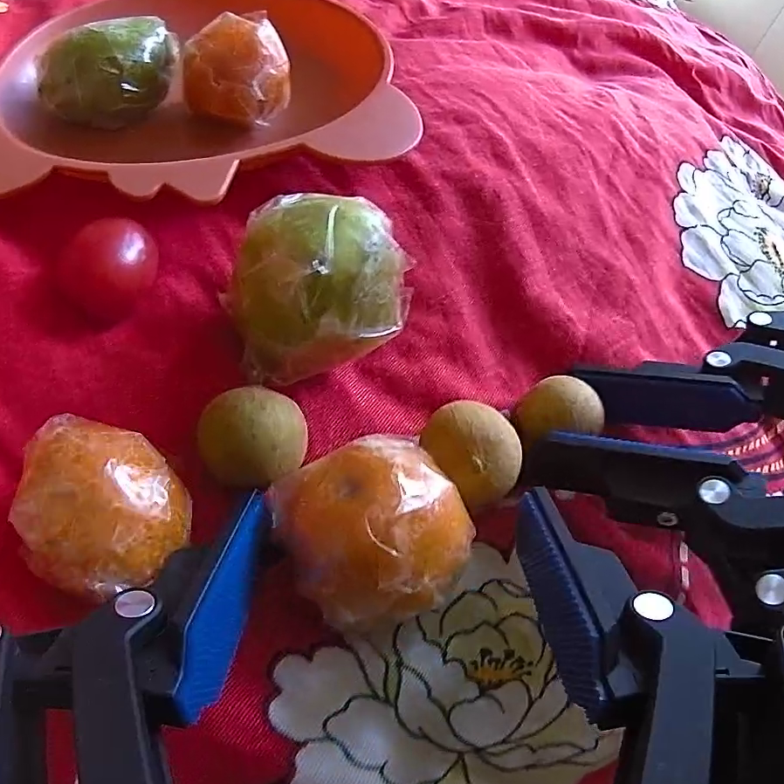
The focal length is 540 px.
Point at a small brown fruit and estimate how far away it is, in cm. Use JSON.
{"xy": [559, 409], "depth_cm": 13.7}
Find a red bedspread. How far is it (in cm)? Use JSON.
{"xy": [566, 162], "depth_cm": 19.1}
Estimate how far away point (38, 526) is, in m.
0.08
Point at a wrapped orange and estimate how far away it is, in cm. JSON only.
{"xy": [379, 526], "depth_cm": 9.9}
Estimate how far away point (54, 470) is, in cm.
8.9
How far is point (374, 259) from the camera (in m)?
0.12
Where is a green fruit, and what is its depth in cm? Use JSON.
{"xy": [107, 72], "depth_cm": 14.3}
